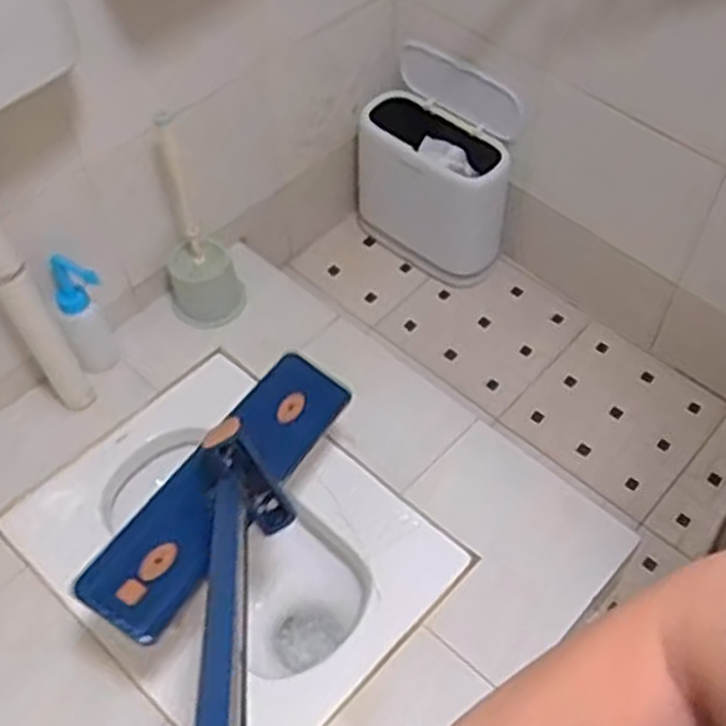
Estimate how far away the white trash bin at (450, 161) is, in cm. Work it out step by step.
Endpoints: (442, 52), (444, 280)
True size ~ 43.0 cm
Size in pixels = sqrt((444 - 442)**2 + (280 - 52)**2) = 228 px
Focal length ~ 840 px
Distance = focal length * true size / size in pixels = 840 * 43.0 / 228 = 158.4 cm
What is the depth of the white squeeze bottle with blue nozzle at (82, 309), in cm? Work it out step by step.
Endpoints: (61, 254), (94, 373)
True size ~ 18.3 cm
Size in pixels = sqrt((94 - 61)**2 + (373 - 254)**2) = 123 px
Distance = focal length * true size / size in pixels = 840 * 18.3 / 123 = 125.0 cm
